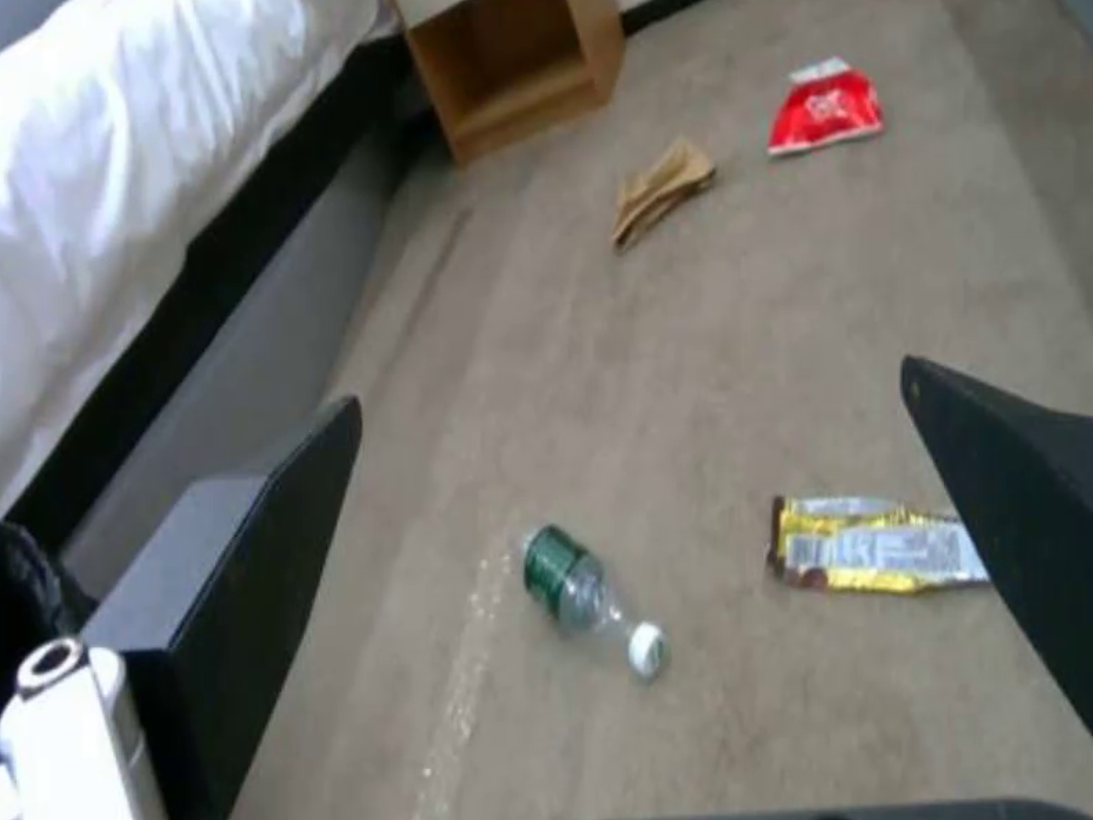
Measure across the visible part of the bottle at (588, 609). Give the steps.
Physical size ≈ 5.8 cm
Edge pixels: (564, 632), (611, 589)
Apparent size = sqrt((611 - 564)^2 + (632 - 589)^2) = 64 px
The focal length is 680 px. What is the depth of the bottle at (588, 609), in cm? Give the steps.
Depth = focal length * physical size / apparent size = 680 * 5.8 / 64 = 61.6 cm
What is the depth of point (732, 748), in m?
0.527
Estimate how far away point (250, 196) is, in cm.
114.8
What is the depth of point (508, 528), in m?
0.794
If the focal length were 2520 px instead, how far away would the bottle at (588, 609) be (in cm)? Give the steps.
Depth = focal length * physical size / apparent size = 2520 * 5.8 / 64 = 228.4 cm
